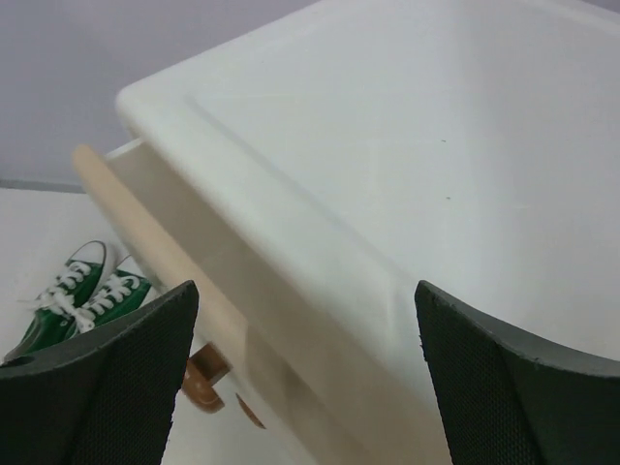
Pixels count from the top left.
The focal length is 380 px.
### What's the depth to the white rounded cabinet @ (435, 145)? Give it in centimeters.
24.1 centimeters

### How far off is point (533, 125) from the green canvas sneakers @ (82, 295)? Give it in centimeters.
70.5 centimeters

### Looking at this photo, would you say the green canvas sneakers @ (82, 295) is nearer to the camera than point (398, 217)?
no

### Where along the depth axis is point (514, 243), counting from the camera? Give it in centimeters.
19.9 centimeters

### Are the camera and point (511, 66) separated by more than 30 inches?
no

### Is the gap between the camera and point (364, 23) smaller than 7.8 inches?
no

